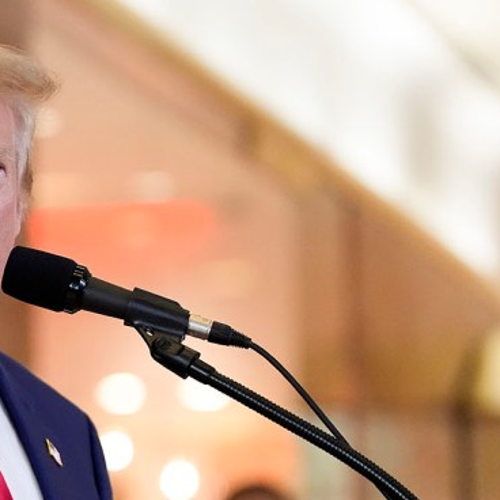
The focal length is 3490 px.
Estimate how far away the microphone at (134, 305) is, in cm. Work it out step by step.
Edges: (4, 269), (250, 340)
Physical size across the line of sight ≈ 27.3 cm
Size in the image = √((250 − 4)² + (340 − 269)²) = 256 px
Depth = focal length × physical size ÷ size in the image = 3490 × 27.3 ÷ 256 = 372.2 cm
